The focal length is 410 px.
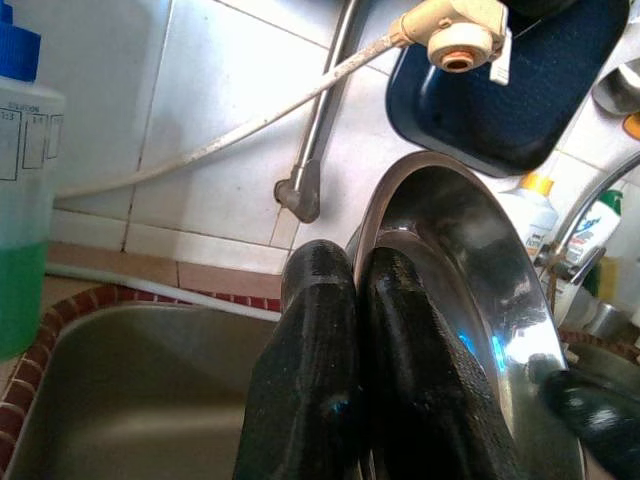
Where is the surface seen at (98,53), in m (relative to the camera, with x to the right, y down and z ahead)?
(-0.205, -0.168, 0.359)

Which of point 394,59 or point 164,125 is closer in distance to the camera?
point 164,125

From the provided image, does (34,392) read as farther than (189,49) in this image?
No

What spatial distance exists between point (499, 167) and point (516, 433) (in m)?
0.42

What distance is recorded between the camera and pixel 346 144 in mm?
480

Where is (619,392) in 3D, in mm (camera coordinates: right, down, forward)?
(130, 68, 175)

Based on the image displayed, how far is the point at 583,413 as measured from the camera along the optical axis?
176 millimetres

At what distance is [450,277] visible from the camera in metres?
0.21

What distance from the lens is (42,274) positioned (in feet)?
0.86

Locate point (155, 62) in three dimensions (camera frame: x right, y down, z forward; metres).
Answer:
(-0.161, -0.168, 0.377)

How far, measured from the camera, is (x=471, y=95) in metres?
0.46

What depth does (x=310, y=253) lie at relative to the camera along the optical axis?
96mm

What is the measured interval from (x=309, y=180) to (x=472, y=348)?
250 mm

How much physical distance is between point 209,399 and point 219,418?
0.086 feet

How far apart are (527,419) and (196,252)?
1.215 feet

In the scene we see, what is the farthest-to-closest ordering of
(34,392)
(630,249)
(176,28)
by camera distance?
(630,249) > (176,28) > (34,392)

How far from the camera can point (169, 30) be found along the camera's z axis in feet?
1.22

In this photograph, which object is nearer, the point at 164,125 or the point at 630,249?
the point at 164,125

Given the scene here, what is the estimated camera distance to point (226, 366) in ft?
1.41

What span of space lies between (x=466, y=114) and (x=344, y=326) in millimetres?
467

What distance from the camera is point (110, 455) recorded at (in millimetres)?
371

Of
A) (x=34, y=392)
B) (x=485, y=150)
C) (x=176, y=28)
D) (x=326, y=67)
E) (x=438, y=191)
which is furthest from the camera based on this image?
(x=485, y=150)

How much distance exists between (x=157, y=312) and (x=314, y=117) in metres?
0.25
